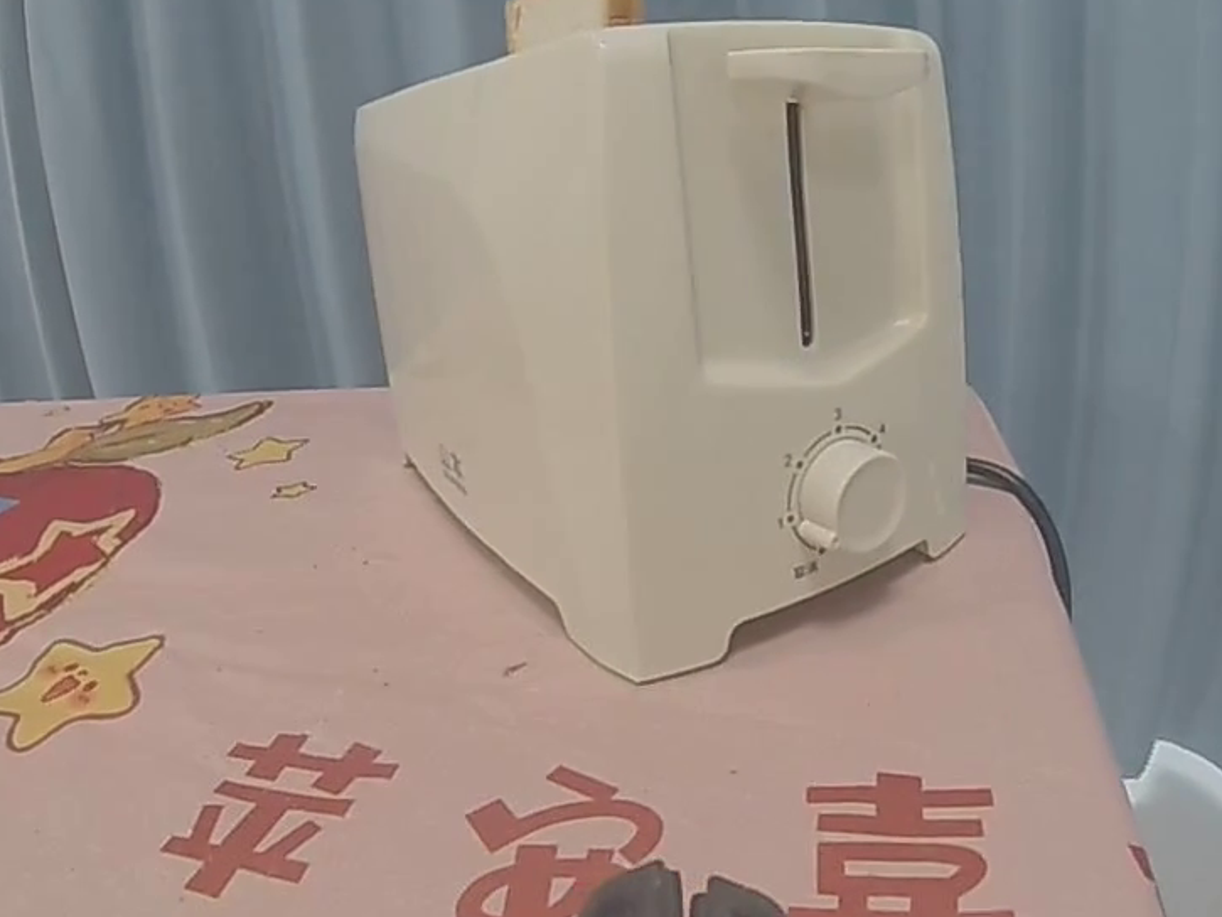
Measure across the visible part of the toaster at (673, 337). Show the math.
Actual size ≈ 15.6 cm
Edge pixels: (641, 25), (707, 664)
Size in the image = √((707 - 641)² + (664 - 25)²) = 642 px
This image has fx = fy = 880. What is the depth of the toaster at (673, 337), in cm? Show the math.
Distance from the camera = focal length × actual size / size in the image = 880 × 15.6 / 642 = 21.4 cm
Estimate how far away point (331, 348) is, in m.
1.04
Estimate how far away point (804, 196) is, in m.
0.21
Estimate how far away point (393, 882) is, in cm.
16.3
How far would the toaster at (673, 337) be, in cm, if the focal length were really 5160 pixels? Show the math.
Distance from the camera = focal length × actual size / size in the image = 5160 × 15.6 / 642 = 125.4 cm
